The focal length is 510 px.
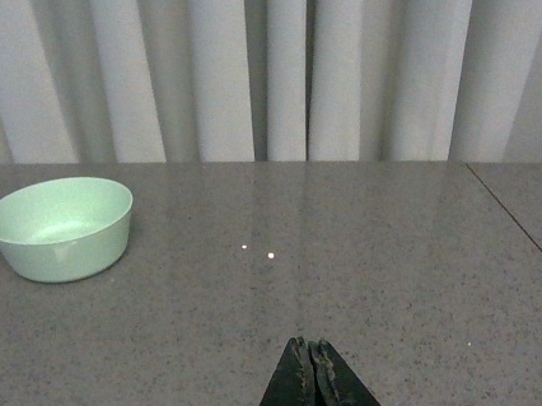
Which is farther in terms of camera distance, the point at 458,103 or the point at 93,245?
the point at 458,103

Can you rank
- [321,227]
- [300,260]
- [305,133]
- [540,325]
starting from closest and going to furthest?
[540,325] < [300,260] < [321,227] < [305,133]

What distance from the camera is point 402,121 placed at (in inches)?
24.55

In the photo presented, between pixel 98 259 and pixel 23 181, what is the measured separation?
252 mm

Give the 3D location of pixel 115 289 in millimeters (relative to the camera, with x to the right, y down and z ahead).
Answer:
(-123, 68, 390)

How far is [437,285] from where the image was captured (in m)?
0.402

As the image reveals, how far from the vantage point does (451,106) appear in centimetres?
60.8

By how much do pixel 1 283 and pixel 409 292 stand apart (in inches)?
12.77

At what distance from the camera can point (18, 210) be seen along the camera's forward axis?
440 millimetres

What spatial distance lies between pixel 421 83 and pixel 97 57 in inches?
14.68

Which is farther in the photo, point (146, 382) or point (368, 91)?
point (368, 91)

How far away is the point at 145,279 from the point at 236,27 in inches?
11.77

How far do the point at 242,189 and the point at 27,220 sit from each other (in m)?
0.222

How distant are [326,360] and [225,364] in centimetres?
24.7

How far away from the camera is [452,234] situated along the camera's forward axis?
47.6 centimetres

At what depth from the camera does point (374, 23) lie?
577mm

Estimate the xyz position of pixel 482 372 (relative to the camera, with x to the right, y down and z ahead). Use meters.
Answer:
(0.134, 0.107, 0.318)

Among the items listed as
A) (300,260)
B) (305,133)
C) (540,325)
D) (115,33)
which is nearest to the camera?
(540,325)

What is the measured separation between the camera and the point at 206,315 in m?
0.365

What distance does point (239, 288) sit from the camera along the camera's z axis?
394mm

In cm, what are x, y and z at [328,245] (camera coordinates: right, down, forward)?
(5.2, 3.8, 45.7)

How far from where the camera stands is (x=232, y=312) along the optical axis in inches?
14.49

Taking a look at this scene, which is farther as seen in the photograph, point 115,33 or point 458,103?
point 458,103
